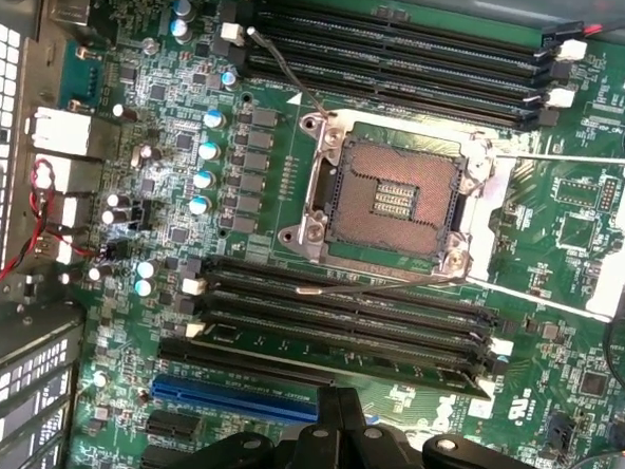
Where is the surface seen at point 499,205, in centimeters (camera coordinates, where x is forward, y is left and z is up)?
(19.2, -8.6, 1.3)

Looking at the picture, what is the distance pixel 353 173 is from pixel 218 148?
0.067m

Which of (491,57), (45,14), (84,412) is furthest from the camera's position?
(84,412)

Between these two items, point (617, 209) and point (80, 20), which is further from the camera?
point (617, 209)

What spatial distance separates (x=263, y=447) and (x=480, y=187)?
158 millimetres

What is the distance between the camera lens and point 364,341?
211 millimetres

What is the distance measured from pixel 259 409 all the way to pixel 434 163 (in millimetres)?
149

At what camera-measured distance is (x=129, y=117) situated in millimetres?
195

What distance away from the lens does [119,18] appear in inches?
7.78

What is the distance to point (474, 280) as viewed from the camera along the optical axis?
0.194 meters

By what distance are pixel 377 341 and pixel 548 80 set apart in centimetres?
14.5

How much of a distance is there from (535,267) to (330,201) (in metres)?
0.108

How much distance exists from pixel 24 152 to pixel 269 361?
0.477 ft

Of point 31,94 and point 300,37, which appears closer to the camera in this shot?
point 31,94

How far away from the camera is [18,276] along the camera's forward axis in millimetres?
181

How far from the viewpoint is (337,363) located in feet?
0.620

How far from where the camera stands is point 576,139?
203 mm

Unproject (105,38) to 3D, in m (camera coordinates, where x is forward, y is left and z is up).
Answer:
(0.191, 0.097, 0.092)

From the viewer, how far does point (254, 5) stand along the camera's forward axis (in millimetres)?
183

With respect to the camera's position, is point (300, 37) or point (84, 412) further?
point (84, 412)

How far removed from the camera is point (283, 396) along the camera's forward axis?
0.217 metres

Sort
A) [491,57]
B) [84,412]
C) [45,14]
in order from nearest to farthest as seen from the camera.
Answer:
[45,14]
[491,57]
[84,412]

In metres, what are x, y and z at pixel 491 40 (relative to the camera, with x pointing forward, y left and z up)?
(0.196, -0.084, 0.090)
